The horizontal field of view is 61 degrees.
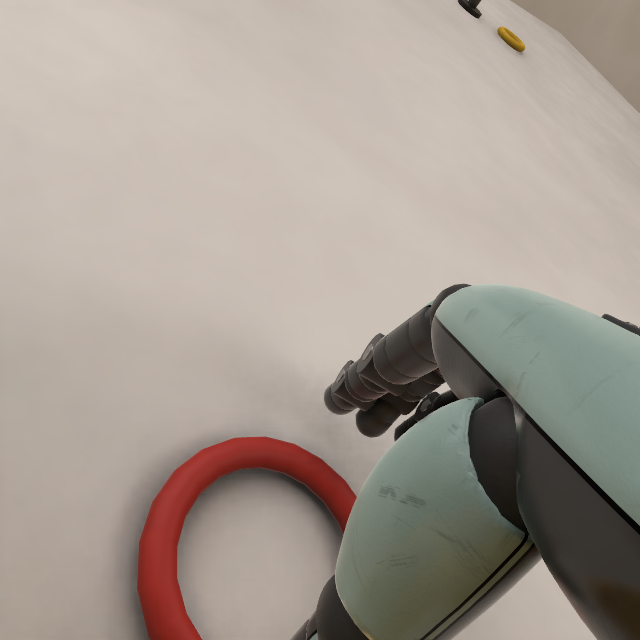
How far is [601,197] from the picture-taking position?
2.452ft

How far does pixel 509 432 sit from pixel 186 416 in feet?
0.486

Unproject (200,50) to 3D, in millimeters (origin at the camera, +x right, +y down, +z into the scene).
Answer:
(-86, -193, 388)

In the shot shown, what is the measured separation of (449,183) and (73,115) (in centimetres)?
32.1

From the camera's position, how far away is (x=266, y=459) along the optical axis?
202 millimetres

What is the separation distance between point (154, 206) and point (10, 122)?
0.072 m

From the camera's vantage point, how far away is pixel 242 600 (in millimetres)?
177

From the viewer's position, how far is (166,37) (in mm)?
373

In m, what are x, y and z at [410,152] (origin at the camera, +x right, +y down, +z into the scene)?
(0.080, -0.149, 0.481)

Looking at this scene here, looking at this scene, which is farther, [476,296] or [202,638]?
[202,638]

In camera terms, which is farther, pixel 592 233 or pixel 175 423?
pixel 592 233

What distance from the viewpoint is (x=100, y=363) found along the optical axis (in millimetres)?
201

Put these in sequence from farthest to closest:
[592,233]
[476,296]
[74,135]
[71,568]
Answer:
[592,233] > [74,135] > [71,568] > [476,296]

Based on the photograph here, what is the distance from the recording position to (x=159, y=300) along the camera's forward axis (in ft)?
0.764

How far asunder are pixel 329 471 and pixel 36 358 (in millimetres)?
115

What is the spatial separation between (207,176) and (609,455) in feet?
0.904

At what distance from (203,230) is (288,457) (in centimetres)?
12.8

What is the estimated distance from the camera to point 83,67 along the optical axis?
0.994 ft

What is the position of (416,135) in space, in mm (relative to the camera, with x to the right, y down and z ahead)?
(92, -175, 514)

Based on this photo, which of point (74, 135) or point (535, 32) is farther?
point (535, 32)

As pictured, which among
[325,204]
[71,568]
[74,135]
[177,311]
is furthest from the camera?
[325,204]

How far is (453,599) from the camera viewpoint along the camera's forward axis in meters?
0.087

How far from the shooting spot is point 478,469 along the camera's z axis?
85 mm
